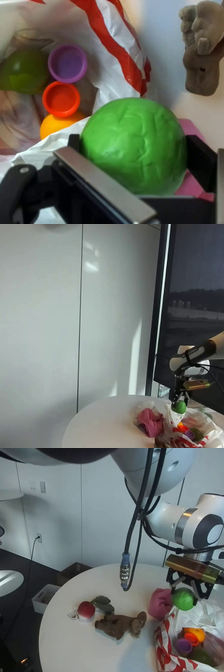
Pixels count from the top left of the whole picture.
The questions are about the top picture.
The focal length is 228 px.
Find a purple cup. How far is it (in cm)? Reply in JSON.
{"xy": [67, 63], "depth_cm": 29.5}
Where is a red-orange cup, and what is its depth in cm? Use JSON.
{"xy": [60, 99], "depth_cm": 31.6}
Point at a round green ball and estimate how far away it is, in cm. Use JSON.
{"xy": [133, 124], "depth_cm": 13.3}
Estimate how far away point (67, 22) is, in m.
0.289
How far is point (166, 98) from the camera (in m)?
0.362
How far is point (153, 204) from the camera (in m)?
0.084
